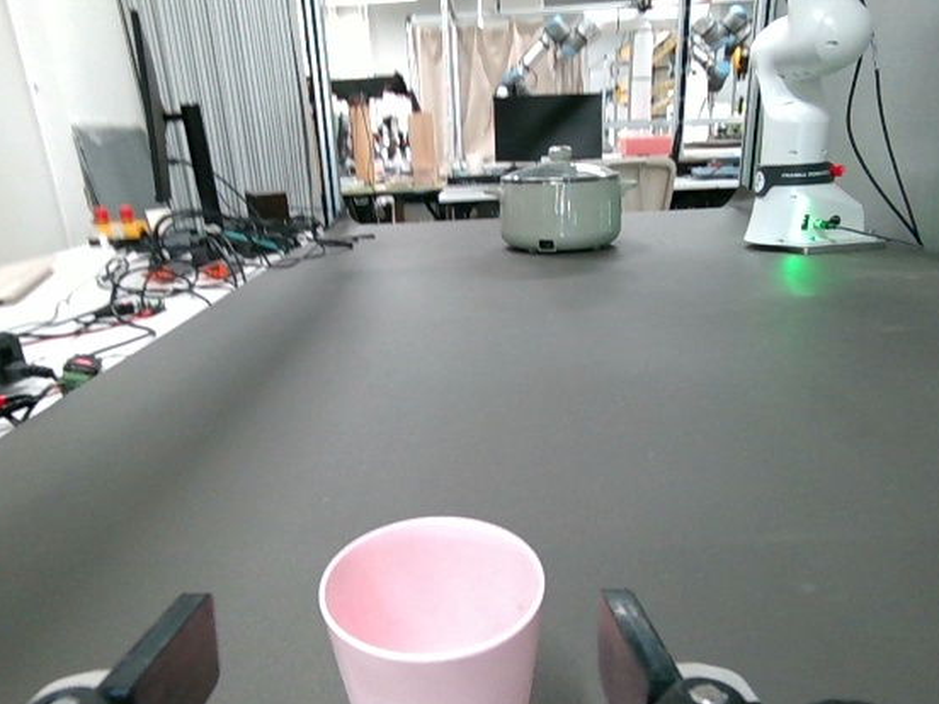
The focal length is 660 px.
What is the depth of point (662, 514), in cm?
40.1
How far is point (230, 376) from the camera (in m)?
0.694
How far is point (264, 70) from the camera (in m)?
2.826
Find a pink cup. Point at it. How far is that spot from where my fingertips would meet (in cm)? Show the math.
Where the fingertips would meet: pixel (411, 637), depth ≈ 16.4 cm
Pink cup: pixel (431, 601), depth ≈ 26.0 cm
Forward = object depth - fingertip depth = 26.0 - 16.4 = 9.6 cm
Right of the fingertips ≈ 0.2 cm
Down from the fingertips ≈ 2.2 cm
Distance = √(forward² + right² + down²) = √(9.6² + 0.2² + 2.2²) = 9.9 cm
